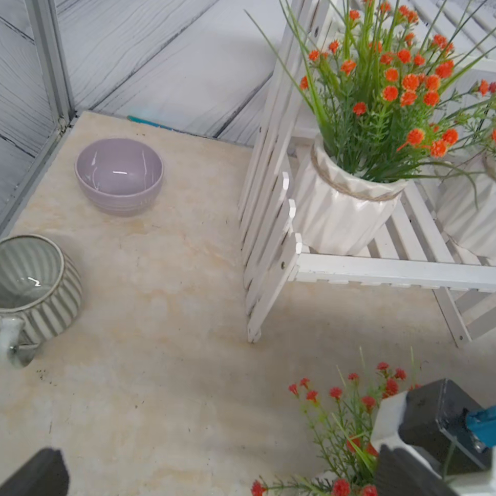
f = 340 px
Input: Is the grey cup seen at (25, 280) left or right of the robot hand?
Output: left
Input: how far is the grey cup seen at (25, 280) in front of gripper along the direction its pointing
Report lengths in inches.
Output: 10.8 in
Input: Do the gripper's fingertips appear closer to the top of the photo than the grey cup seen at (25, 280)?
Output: no
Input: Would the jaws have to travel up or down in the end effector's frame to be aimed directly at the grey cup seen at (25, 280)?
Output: down
